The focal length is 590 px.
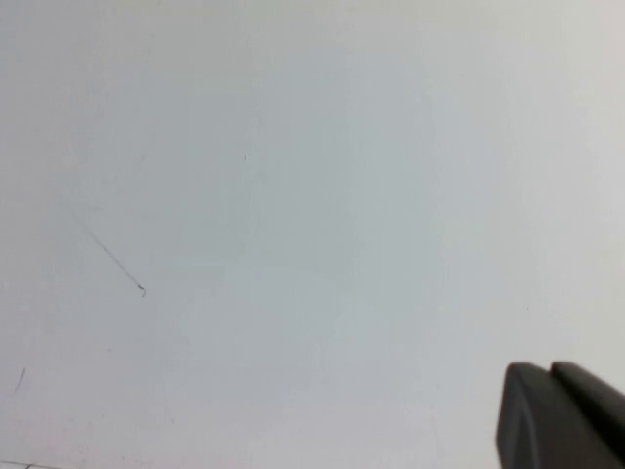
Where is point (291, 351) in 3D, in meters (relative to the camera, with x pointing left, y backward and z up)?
(0.018, -0.566, -0.099)

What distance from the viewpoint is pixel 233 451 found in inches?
22.95

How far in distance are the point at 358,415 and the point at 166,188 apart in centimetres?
28.4

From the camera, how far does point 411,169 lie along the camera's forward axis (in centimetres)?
53.9

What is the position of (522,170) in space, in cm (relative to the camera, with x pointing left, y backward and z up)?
(-19.2, -53.9, 6.9)

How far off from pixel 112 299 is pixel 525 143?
1.331 feet

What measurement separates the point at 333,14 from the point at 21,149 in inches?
11.91

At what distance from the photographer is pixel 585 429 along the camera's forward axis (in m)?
0.090

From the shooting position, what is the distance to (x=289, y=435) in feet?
1.901

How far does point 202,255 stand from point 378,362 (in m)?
0.196

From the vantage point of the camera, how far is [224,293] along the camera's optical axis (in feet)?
1.832

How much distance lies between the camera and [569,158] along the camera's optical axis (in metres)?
0.537

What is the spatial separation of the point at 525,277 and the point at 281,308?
230 mm

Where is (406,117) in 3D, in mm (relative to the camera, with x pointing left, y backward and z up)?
(-86, -531, 116)

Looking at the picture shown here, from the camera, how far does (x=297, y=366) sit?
568 mm

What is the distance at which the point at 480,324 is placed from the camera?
0.563m

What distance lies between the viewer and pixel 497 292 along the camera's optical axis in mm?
558

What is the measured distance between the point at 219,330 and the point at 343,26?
0.976 feet
